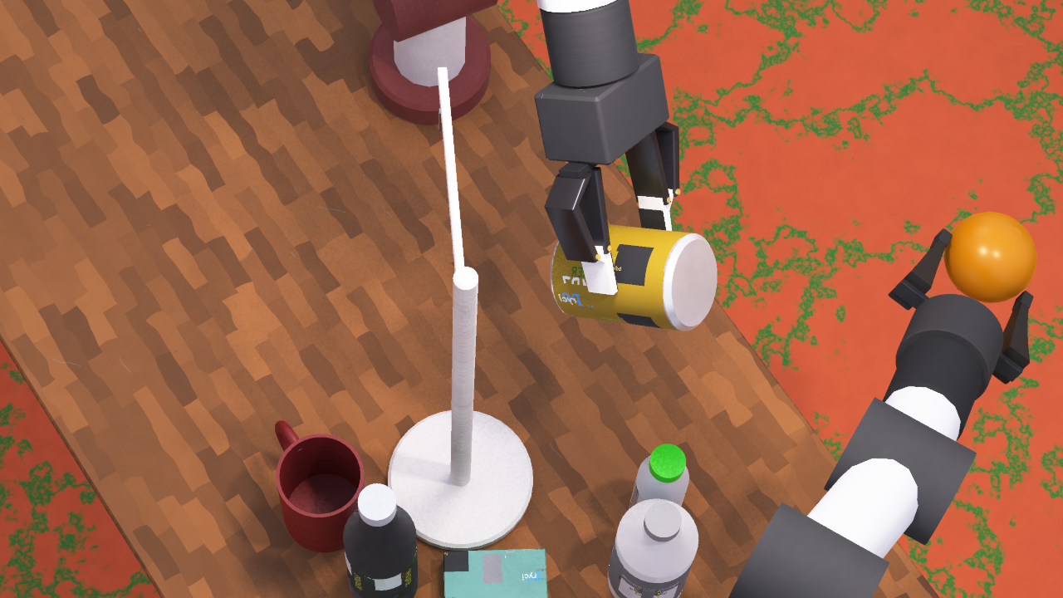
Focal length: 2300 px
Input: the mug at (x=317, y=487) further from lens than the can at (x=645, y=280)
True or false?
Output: True.
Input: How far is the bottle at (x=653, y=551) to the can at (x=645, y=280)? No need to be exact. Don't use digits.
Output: Twenty-eight centimetres.
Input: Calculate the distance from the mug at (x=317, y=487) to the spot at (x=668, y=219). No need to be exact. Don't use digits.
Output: Forty-six centimetres.
